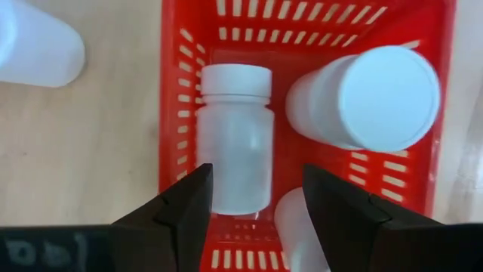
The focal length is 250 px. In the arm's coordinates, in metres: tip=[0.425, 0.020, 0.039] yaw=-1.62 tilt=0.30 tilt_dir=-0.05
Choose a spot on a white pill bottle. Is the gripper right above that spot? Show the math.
White pill bottle: at (235, 143)
Going straight down, the gripper lands at: (261, 170)
Offset right in the picture: about -0.013 m
Offset up in the picture: about 0.012 m
Picture right, in the arm's axes = (cos(yaw), sin(yaw)) = (cos(-1.62), sin(-1.62)) = (-0.049, -0.999)
Picture up, in the arm's axes = (-sin(yaw), cos(yaw)) = (0.999, -0.049)
Move = offset right * picture right + offset up * picture up = -0.013 * (-0.049, -0.999) + 0.012 * (0.999, -0.049) = (0.013, 0.012) m
New position = tip + move = (0.425, 0.020) + (0.013, 0.012) = (0.438, 0.032) m
Length of the move = sqrt(0.013^2 + 0.012^2) = 0.018 m
Lined up (within 0.02 m)? 0.018 < 0.02, so yes
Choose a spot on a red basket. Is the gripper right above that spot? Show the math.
Red basket: at (176, 90)
Going straight down, the gripper lands at: (261, 170)
Offset right in the picture: about -0.037 m
Offset up in the picture: about 0.036 m
Picture right, in the arm's axes = (cos(yaw), sin(yaw)) = (cos(-1.62), sin(-1.62)) = (-0.049, -0.999)
Picture up, in the arm's axes = (-sin(yaw), cos(yaw)) = (0.999, -0.049)
Move = offset right * picture right + offset up * picture up = -0.037 * (-0.049, -0.999) + 0.036 * (0.999, -0.049) = (0.038, 0.035) m
New position = tip + move = (0.425, 0.020) + (0.038, 0.035) = (0.463, 0.055) m
Length of the move = sqrt(0.038^2 + 0.035^2) = 0.052 m
Lined up (within 0.02 m)? 0.052 >= 0.02, so no
